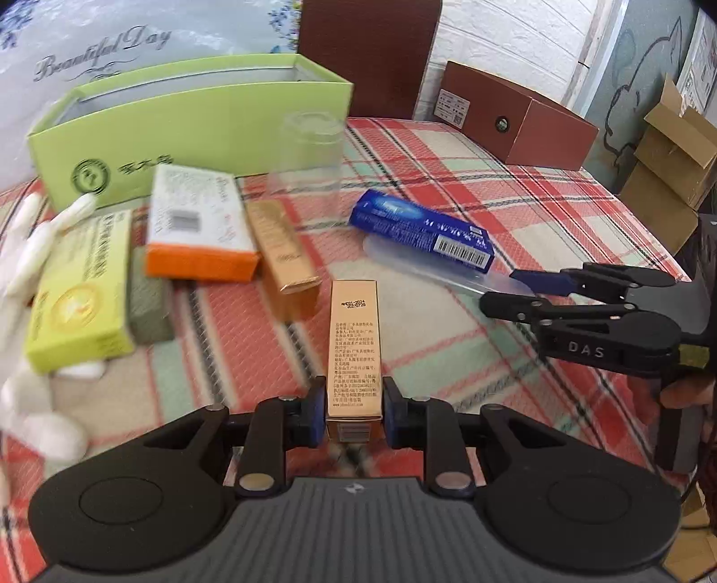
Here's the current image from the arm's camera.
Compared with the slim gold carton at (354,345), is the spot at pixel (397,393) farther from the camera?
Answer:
No.
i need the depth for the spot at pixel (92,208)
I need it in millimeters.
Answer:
Its depth is about 175mm.
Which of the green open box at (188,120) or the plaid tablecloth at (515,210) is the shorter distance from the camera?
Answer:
Should be the green open box.
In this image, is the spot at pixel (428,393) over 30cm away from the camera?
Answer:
No.
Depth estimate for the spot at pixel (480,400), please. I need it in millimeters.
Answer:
About 182mm.
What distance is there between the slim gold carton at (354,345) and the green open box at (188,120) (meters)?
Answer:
My estimate is 0.215m.
